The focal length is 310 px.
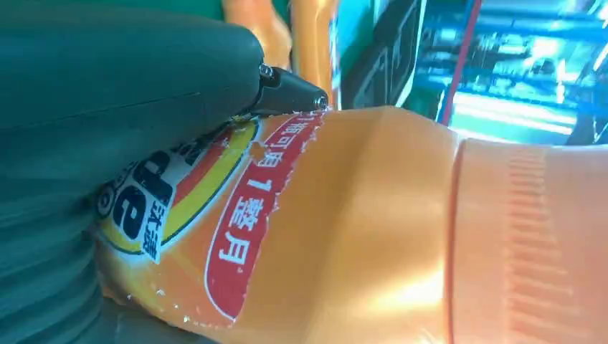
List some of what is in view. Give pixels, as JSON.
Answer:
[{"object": "bottle", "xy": [345, 229]}]

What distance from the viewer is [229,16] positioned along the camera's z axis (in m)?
0.32
